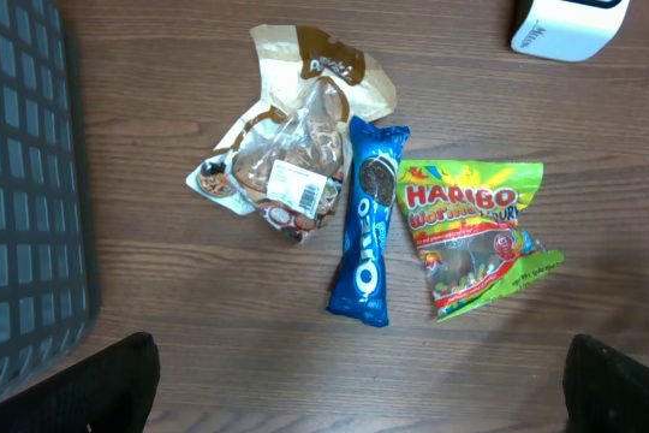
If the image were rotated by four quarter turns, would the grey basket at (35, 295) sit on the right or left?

Left.

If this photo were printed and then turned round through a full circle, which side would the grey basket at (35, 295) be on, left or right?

Left.

